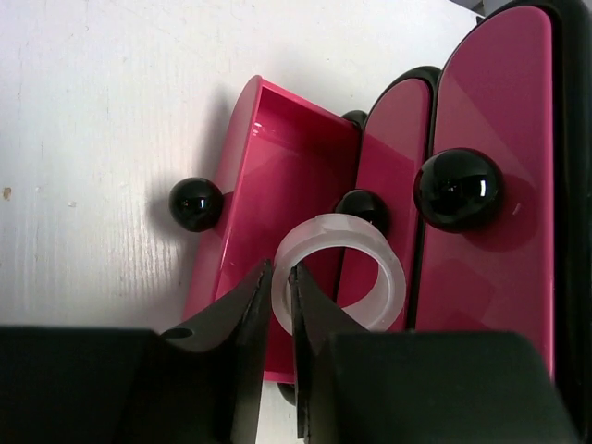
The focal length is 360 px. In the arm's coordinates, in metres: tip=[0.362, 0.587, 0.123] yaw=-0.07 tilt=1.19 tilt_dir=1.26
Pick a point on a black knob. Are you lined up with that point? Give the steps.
Black knob: at (459, 182)
Where the gripper would land, going straight down: (281, 267)
Error right in the picture ≈ 0.036 m
Error up in the picture ≈ 0.026 m
Picture right, in the arm's axes = (cos(yaw), sin(yaw)) = (cos(-0.07), sin(-0.07)) = (0.998, -0.070)
Picture up, in the arm's axes = (-sin(yaw), cos(yaw)) = (0.070, 0.998)
Move = error right × picture right + error up × picture up = 0.036 × (0.998, -0.070) + 0.026 × (0.070, 0.998) = (0.038, 0.023) m
New position = tip + move = (0.362, 0.587) + (0.038, 0.023) = (0.400, 0.610) m
Length of the move = √(0.038² + 0.023²) = 0.044 m
Lined up (within 0.02 m)? 0.044 ≥ 0.02, so no
